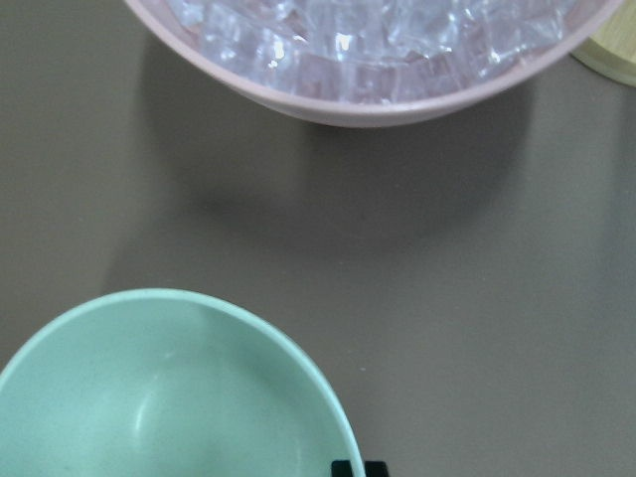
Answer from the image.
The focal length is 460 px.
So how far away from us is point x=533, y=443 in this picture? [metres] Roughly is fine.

0.21 m

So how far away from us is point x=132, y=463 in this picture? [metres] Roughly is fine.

0.19 m

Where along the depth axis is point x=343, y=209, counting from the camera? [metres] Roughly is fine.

0.22 m

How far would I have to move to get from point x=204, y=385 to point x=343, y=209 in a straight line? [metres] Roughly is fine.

0.10 m

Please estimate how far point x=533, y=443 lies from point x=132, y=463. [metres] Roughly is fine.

0.18 m

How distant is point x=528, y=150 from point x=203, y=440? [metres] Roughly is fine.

0.20 m

